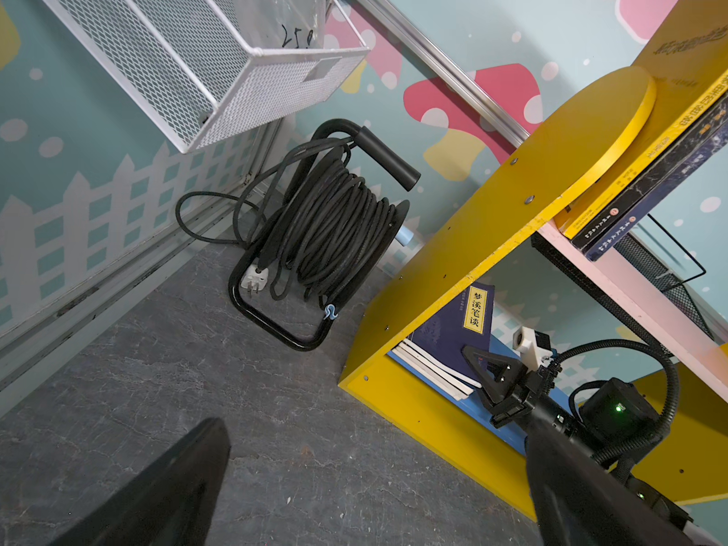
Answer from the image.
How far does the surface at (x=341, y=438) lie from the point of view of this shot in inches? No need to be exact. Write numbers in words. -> Nineteen inches.
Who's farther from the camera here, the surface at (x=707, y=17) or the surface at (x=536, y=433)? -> The surface at (x=707, y=17).
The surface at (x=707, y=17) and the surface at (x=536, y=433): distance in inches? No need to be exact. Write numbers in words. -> Fifteen inches.
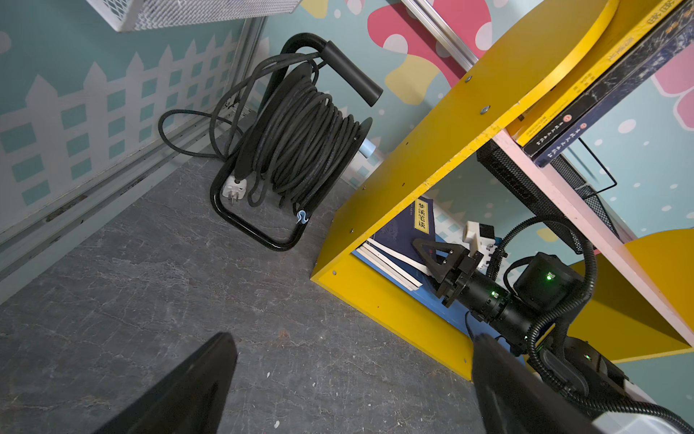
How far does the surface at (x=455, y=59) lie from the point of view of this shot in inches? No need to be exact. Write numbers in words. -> Twenty-one inches.
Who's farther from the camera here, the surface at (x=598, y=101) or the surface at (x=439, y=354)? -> The surface at (x=439, y=354).
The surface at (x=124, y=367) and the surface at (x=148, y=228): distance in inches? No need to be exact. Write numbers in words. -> Seven inches.
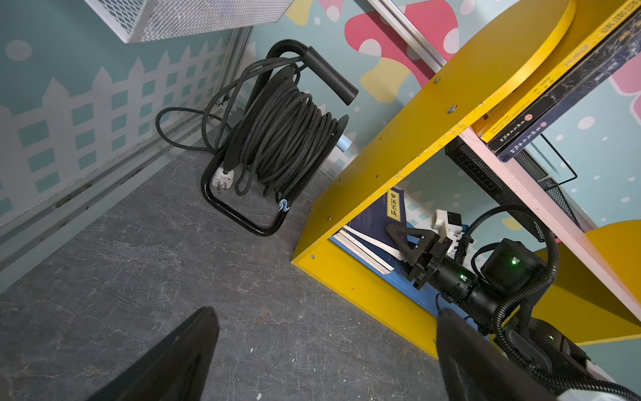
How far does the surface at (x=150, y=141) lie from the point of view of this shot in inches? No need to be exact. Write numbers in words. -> Nineteen inches.
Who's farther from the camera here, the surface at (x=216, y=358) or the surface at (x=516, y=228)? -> The surface at (x=516, y=228).
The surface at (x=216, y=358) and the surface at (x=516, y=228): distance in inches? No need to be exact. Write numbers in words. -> Thirty-seven inches.
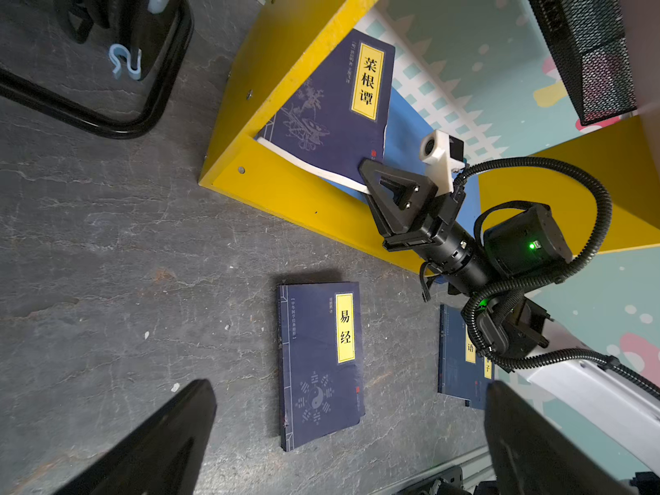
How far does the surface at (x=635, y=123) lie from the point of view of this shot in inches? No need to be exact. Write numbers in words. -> Sixteen inches.
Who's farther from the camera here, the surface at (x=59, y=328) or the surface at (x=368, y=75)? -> The surface at (x=368, y=75).
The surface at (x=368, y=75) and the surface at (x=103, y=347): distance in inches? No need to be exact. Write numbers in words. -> Fifteen inches.
